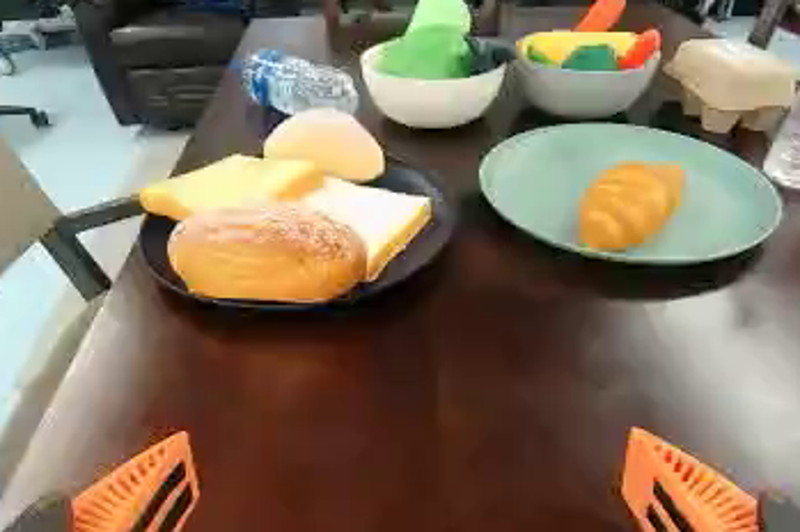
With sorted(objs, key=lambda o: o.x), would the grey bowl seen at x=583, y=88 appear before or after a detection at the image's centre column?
after
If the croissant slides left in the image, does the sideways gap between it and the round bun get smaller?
yes
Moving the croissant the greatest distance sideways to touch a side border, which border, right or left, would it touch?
left
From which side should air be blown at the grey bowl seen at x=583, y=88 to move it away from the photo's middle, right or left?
left
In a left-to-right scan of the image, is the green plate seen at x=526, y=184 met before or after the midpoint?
after
